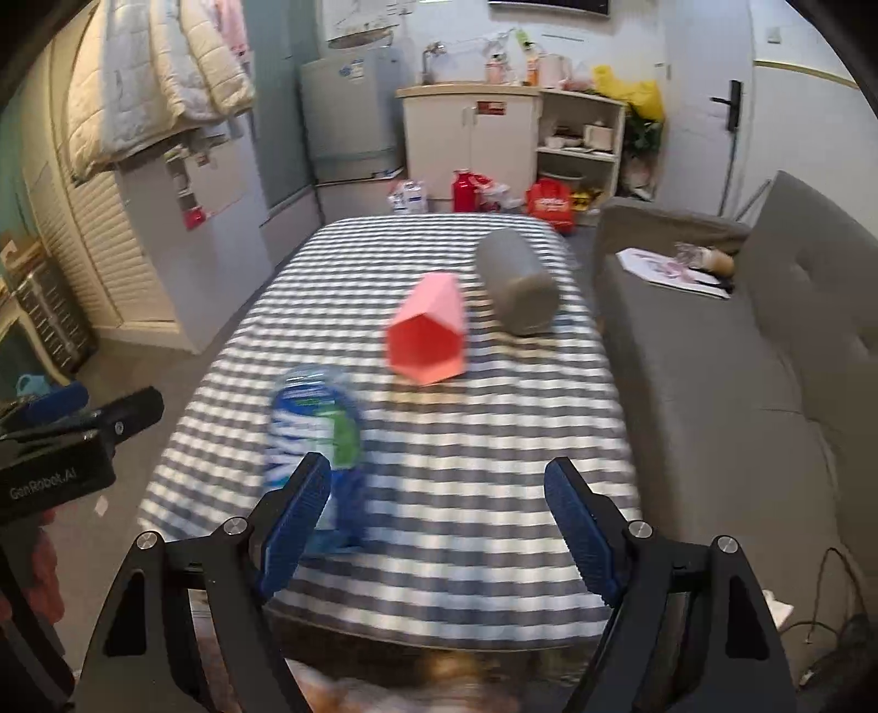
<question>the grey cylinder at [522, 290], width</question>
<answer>The breadth of the grey cylinder at [522, 290] is about 5.7 centimetres.</answer>
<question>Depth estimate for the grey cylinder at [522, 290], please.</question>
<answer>The estimated depth of the grey cylinder at [522, 290] from the camera is 27.5 centimetres.</answer>
